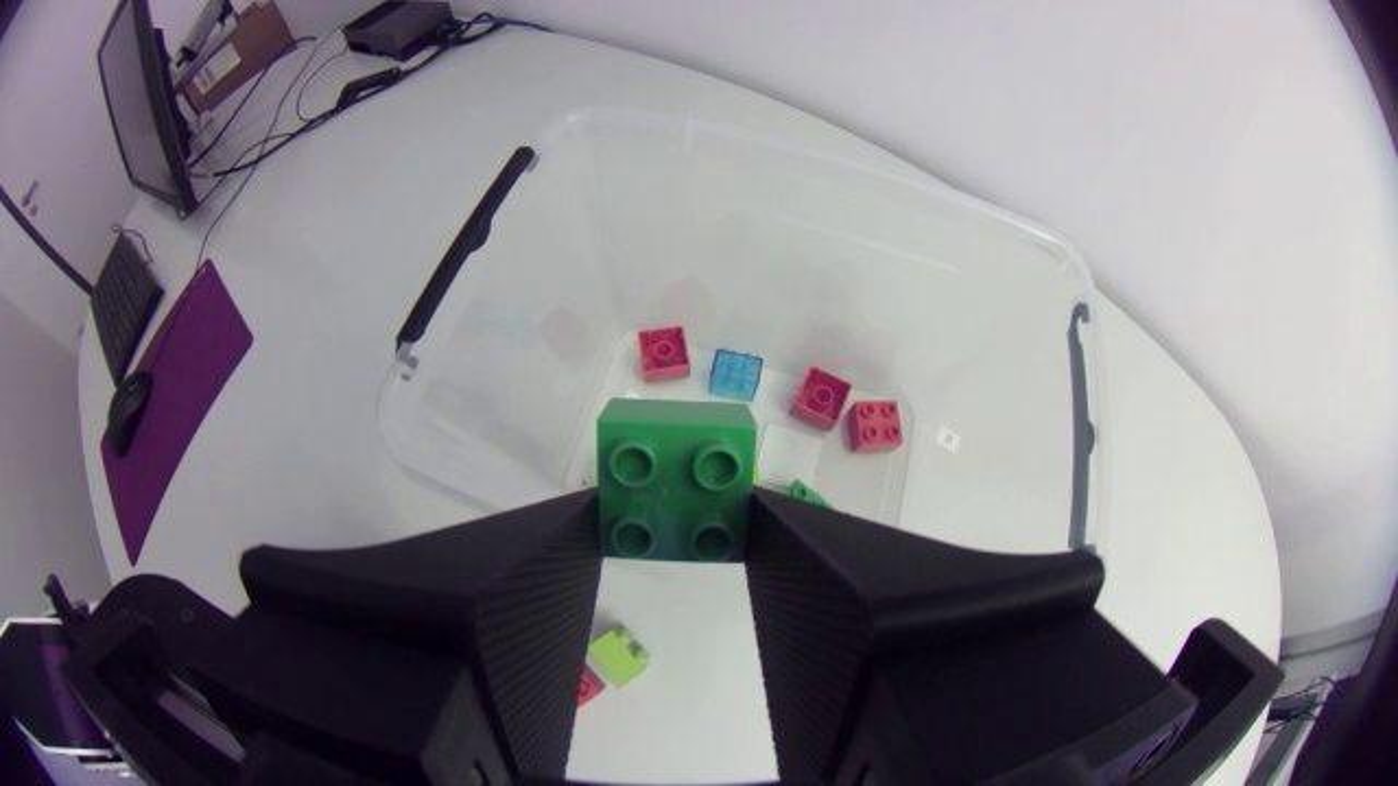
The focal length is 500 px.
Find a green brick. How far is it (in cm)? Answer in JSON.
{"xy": [678, 446], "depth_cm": 9.5}
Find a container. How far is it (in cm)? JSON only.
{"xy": [822, 263], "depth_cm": 25.5}
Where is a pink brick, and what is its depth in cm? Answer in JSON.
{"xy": [877, 426], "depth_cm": 31.2}
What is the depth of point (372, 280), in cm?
40.2
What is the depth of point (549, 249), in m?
0.240
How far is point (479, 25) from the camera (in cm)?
61.0
